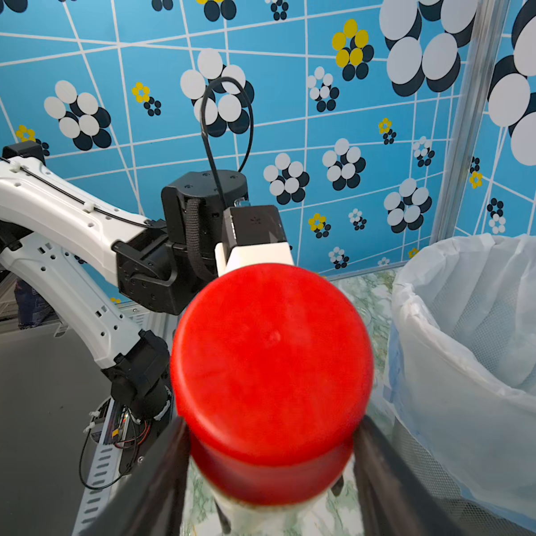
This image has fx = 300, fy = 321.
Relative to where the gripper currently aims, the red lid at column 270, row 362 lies 0 cm right and 3 cm up.
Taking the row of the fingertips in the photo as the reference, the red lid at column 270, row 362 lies above it.
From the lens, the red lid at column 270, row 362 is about 8 cm away.
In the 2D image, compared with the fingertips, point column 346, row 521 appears lower.
